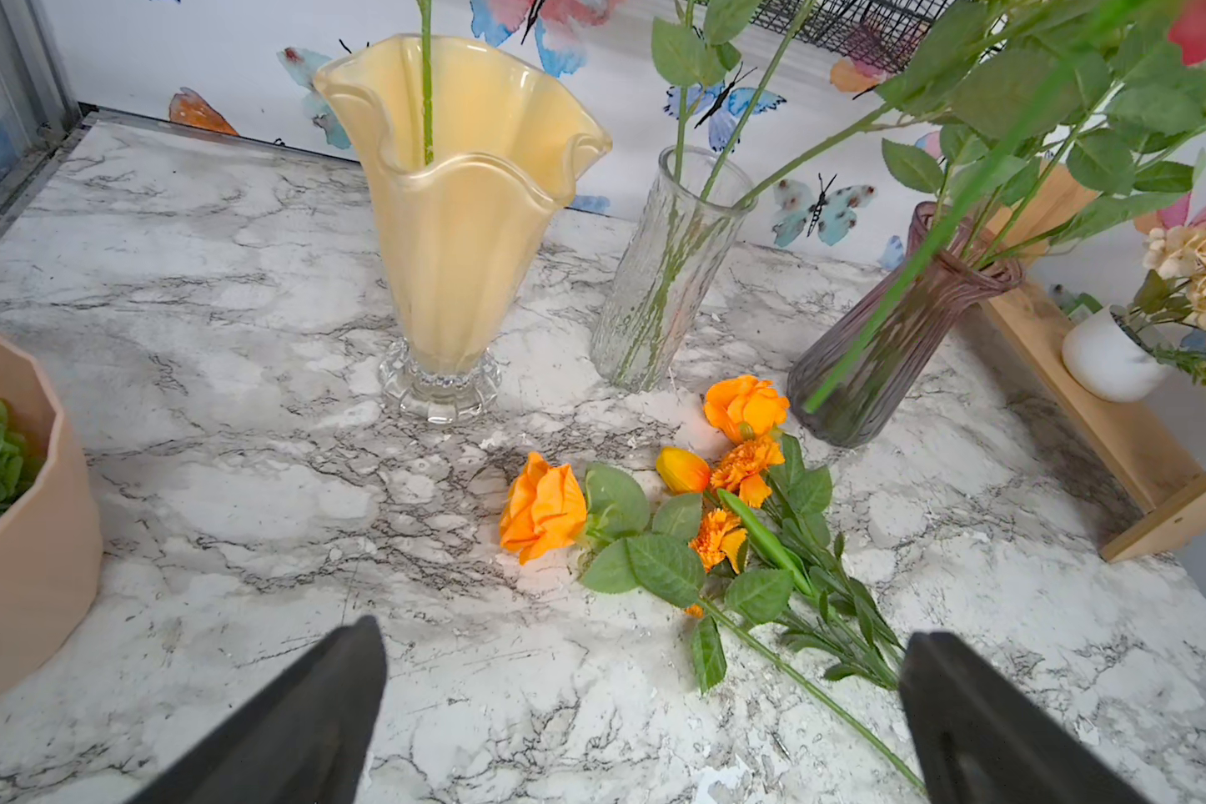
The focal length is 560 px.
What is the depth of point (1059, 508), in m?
0.603
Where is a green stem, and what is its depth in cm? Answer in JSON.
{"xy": [780, 663], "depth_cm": 37.7}
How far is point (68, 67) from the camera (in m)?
0.500
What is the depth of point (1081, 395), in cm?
62.5
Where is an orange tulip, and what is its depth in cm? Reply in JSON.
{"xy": [685, 471], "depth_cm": 43.1}
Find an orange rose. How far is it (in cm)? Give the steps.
Location: (546, 513)
Opposite edges: (508, 499), (582, 530)
Size in the image = sqrt((582 - 508)**2 + (530 - 499)**2) = 80 px
Physical size ~ 5.1 cm
Distance from the camera = focal length * physical size / size in the image = 560 * 5.1 / 80 = 35.7 cm
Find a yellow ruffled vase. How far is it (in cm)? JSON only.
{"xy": [463, 211], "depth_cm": 28.0}
